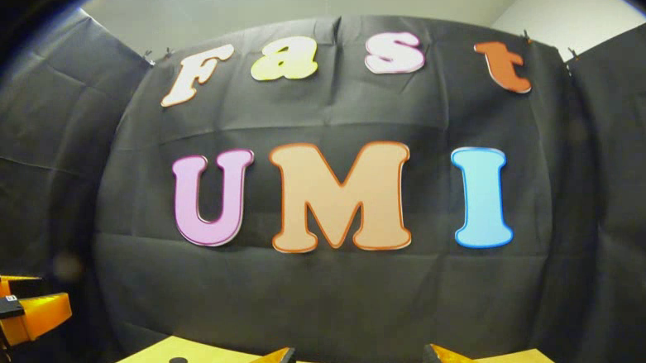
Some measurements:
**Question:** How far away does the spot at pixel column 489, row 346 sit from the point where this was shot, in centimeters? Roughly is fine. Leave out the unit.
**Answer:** 49

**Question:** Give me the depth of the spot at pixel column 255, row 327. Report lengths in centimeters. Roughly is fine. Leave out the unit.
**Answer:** 63

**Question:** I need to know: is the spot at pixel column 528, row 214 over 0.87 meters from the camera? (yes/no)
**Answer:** No.

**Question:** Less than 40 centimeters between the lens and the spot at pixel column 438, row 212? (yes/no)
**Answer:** No.

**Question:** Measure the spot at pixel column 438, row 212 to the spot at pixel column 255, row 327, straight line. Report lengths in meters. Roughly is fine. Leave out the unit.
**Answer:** 0.60

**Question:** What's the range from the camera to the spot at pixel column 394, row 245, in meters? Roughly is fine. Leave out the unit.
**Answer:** 0.62

